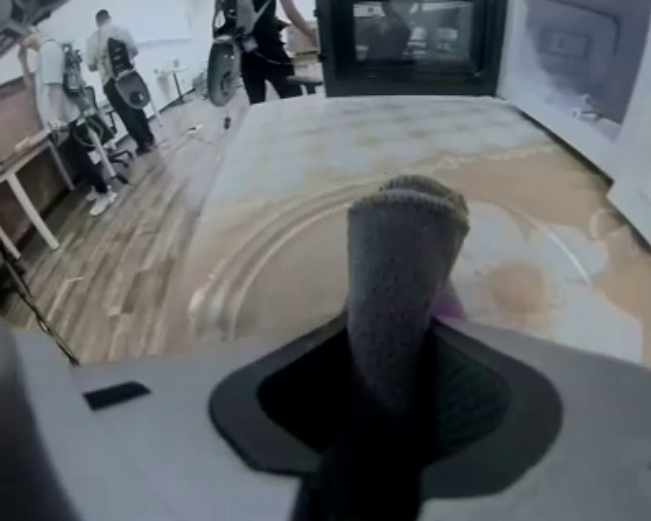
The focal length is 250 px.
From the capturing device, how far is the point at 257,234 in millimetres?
202

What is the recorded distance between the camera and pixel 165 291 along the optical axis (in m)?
1.30

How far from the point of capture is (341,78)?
37.9cm

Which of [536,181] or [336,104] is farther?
[336,104]

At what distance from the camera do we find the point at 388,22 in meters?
0.28

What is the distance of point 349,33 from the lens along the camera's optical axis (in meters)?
0.31

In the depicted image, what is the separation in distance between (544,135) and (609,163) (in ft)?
0.43

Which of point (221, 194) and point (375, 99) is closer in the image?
point (221, 194)

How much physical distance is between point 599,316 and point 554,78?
1.584ft

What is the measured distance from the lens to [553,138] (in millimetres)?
218

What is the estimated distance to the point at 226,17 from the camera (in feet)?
3.44

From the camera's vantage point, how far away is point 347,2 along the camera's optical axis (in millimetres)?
271

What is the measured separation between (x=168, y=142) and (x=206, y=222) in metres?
3.48

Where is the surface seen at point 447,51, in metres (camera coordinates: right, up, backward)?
(0.203, 0.361, -0.293)

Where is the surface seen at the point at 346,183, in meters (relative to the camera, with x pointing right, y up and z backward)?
(0.018, 0.073, -0.229)

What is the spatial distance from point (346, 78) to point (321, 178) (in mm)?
288

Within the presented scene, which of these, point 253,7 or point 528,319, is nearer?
point 528,319

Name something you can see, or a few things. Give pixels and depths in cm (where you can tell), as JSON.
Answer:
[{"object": "open microwave", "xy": [650, 110]}, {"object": "clear glass turntable plate", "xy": [262, 258]}, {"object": "folded dark grey cloth", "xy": [400, 272], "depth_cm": 7.0}]
